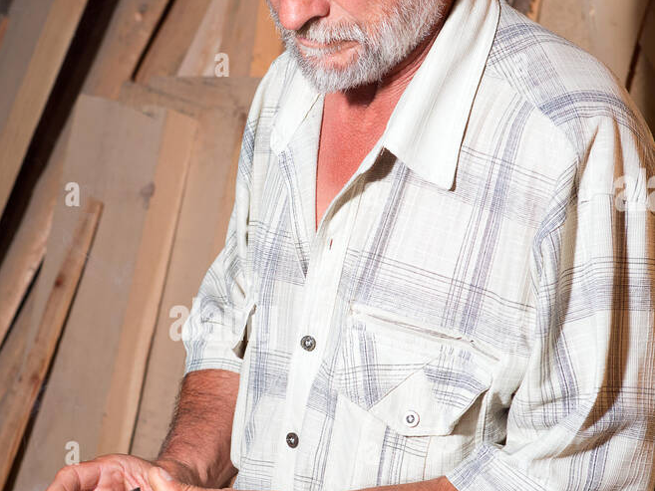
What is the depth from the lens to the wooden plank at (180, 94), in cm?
305.7
